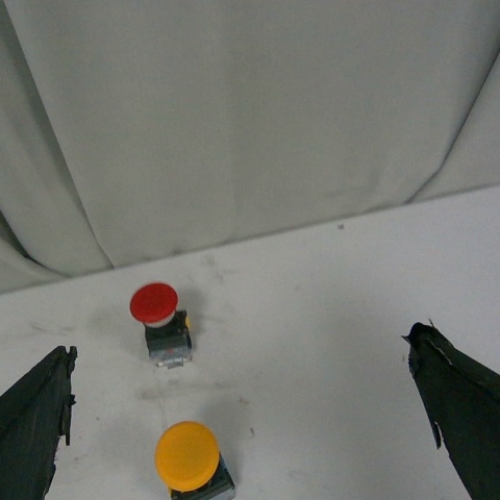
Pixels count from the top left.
### Is it false that the red-capped button at (154, 302) sits right of the photo's centre?
yes

### Scanning the photo from its left edge to its right, does the centre come before or after the red-capped button at (154, 302)?
after

